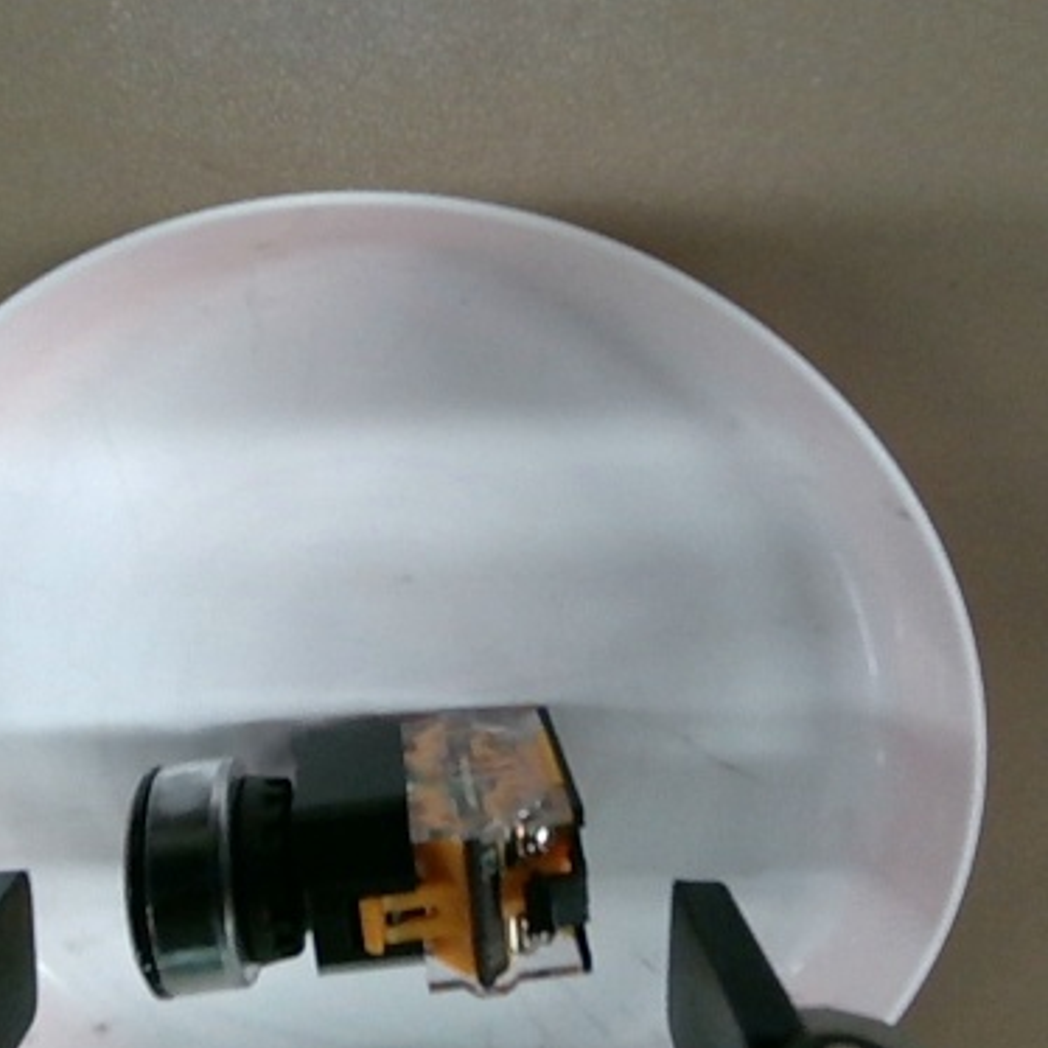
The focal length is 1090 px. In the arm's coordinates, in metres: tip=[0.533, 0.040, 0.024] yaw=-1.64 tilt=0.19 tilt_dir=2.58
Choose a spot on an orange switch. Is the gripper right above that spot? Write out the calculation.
Orange switch: at (362, 881)
Going straight down, the gripper lands at: (361, 906)
Gap right in the image ~ 0.001 m
Gap up in the image ~ 0.009 m
Image right, in the arm's axes = (cos(yaw), sin(yaw)) = (cos(-1.64), sin(-1.64)) = (-0.069, -0.998)
Image up, in the arm's axes = (-sin(yaw), cos(yaw)) = (0.998, -0.069)
Move = gap right * image right + gap up * image up = 0.001 * (-0.069, -0.998) + 0.009 * (0.998, -0.069) = (0.009, -0.002) m
New position = tip + move = (0.533, 0.040) + (0.009, -0.002) = (0.542, 0.038) m
Length of the move = sqrt(0.009**2 + (-0.002)**2) = 0.009 m
Lined up (within 0.02 m)? 0.009 < 0.02, so yes
